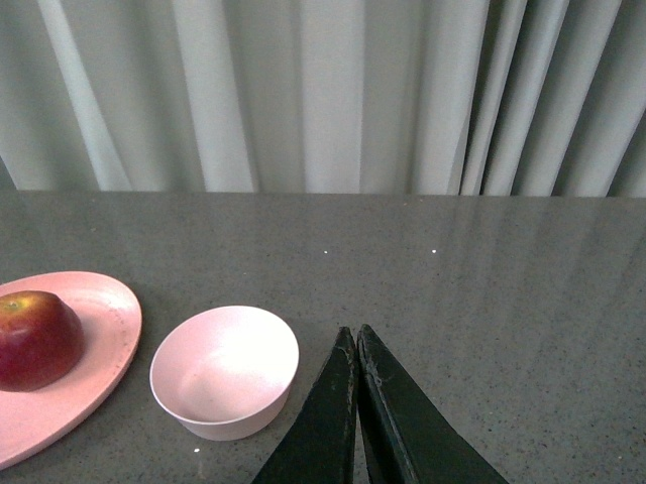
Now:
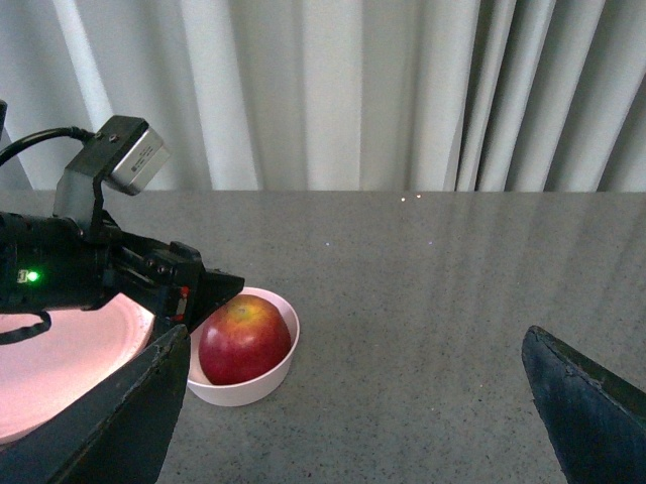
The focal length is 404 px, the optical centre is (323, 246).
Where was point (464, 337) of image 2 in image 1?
[472, 357]
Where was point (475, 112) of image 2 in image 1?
[483, 113]
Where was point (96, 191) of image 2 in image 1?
moved
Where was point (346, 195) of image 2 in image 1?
[346, 198]
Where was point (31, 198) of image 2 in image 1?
[14, 198]
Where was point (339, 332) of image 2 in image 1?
hidden
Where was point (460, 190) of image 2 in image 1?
[465, 193]
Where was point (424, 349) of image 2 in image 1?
[429, 370]
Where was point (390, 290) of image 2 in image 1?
[392, 304]
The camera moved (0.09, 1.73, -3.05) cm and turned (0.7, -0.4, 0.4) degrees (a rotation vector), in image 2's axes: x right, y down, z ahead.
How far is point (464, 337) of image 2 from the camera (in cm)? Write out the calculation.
In image 1: (472, 357)
Lens distortion: small
With the camera's turn undone = (472, 357) rotated by (-0.7, 0.4, -0.4) degrees = (477, 362)
Parallax in y = 362 − 337 = 25 px
Pixels from centre = 362 − 246 = 116 px
Depth = (focal length × move down − pixels from centre × move ahead) ÷ parallax = (404 × 1.73 − 116 × (-3.05)) ÷ 25 = (698.92 − (-353.8)) ÷ 25 = 1052.72 ÷ 25 = 42.1 cm
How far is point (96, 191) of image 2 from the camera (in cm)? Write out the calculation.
In image 1: it moved, so can't triangulate
Estimated depth ≈ 23.5 cm
